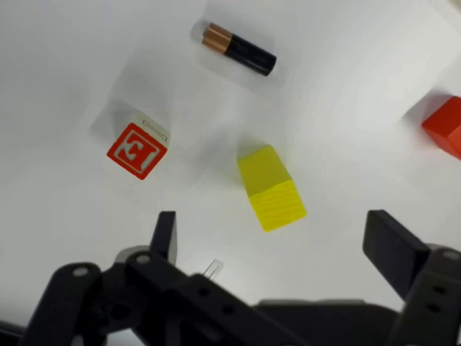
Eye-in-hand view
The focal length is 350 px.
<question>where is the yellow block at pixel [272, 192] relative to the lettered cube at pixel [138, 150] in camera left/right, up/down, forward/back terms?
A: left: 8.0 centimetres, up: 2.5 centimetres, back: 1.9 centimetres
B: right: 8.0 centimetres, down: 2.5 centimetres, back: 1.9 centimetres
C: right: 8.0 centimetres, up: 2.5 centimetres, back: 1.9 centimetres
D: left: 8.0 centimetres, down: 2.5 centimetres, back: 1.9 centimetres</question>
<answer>B</answer>
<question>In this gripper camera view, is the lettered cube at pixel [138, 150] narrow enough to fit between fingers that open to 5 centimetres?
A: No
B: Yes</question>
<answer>B</answer>
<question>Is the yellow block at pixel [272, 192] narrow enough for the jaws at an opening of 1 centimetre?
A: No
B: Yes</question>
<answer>A</answer>
